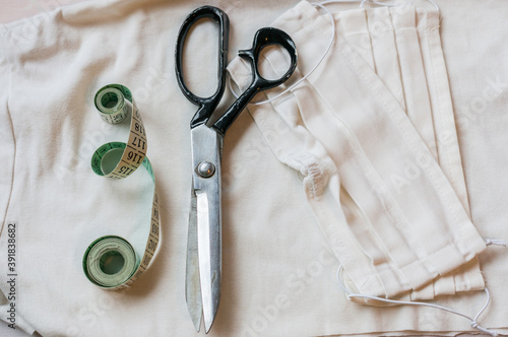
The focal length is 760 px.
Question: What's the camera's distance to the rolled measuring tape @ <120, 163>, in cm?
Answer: 55.1 centimetres

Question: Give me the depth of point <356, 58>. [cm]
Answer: 59.9 centimetres

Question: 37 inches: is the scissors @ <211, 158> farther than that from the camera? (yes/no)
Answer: no

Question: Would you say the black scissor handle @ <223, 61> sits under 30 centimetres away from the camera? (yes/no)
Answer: no

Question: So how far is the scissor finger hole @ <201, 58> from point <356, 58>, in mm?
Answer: 123 millimetres

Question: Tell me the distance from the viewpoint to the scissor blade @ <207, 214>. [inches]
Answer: 21.5 inches

